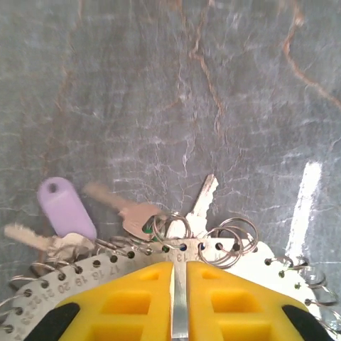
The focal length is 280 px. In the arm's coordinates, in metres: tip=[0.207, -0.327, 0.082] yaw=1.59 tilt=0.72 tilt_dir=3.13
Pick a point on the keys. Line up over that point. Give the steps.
Keys: at (138, 217)
Where the gripper would land: (177, 263)
Gap right in the image ≈ -0.022 m
Gap up in the image ≈ 0.026 m
Image right, in the arm's axes = (cos(yaw), sin(yaw)) = (cos(1.59), sin(1.59)) = (-0.019, 1.000)
Image up, in the arm's axes = (-sin(yaw), cos(yaw)) = (-1.000, -0.019)
Move = gap right × image right + gap up × image up = -0.022 × (-0.019, 1.000) + 0.026 × (-1.000, -0.019) = (-0.026, -0.022) m
Target = tip + move = (0.207, -0.327) + (-0.026, -0.022) = (0.181, -0.349) m
Length of the move = √((-0.026)² + (-0.022)²) = 0.034 m
Already lined up (within 0.02 m)? 0.034 ≥ 0.02, so no
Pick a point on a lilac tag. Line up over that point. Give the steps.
Lilac tag: at (66, 208)
Where the gripper would land: (177, 263)
Gap right in the image ≈ -0.067 m
Gap up in the image ≈ 0.032 m
Image right, in the arm's axes = (cos(yaw), sin(yaw)) = (cos(1.59), sin(1.59)) = (-0.019, 1.000)
Image up, in the arm's axes = (-sin(yaw), cos(yaw)) = (-1.000, -0.019)
Move = gap right × image right + gap up × image up = -0.067 × (-0.019, 1.000) + 0.032 × (-1.000, -0.019) = (-0.031, -0.068) m
Target = tip + move = (0.207, -0.327) + (-0.031, -0.068) = (0.176, -0.395) m
Length of the move = √((-0.031)² + (-0.068)²) = 0.075 m
Already lined up (within 0.02 m)? 0.075 ≥ 0.02, so no
